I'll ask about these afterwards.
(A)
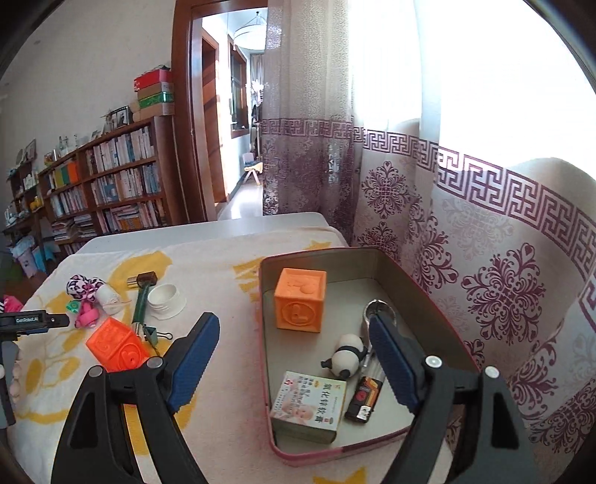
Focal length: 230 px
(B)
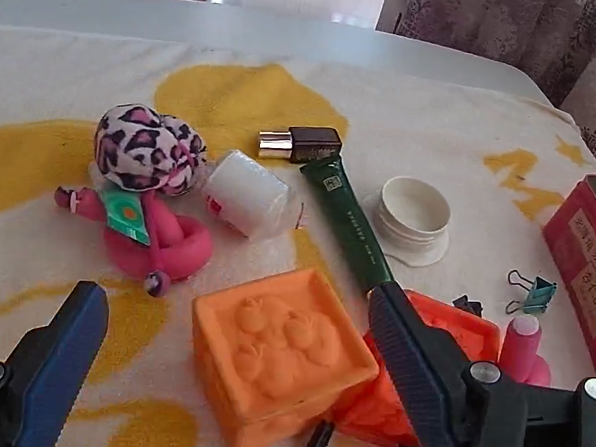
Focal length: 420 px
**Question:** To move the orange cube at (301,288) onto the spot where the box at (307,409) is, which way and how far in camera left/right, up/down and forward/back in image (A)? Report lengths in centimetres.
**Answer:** right by 0.2 cm, down by 7.4 cm, back by 11.6 cm

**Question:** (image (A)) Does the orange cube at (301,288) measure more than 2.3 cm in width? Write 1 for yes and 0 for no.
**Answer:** 1

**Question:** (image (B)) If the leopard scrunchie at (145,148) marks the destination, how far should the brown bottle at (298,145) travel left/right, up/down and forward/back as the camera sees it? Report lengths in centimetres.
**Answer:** left by 8.4 cm, down by 0.8 cm, back by 9.3 cm

